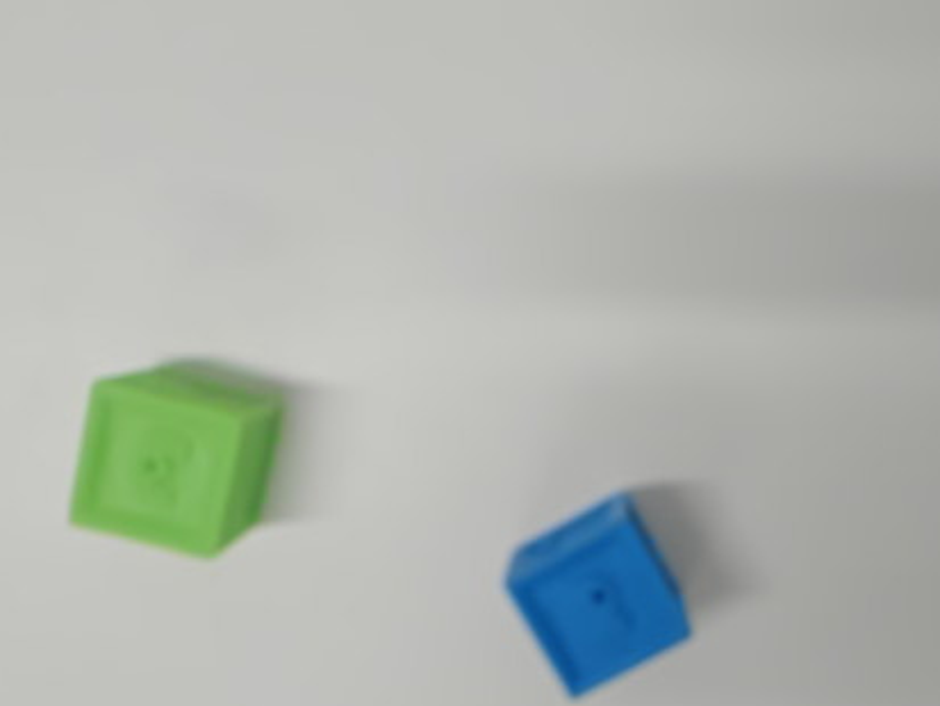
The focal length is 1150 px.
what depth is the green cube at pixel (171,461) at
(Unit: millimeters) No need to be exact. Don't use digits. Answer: Four hundred twenty-five millimetres
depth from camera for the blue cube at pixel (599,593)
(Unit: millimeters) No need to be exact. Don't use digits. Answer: Four hundred twenty-eight millimetres
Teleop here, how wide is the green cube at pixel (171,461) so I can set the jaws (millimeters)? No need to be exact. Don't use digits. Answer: Seventy-six millimetres
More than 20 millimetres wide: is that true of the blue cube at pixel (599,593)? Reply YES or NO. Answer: YES
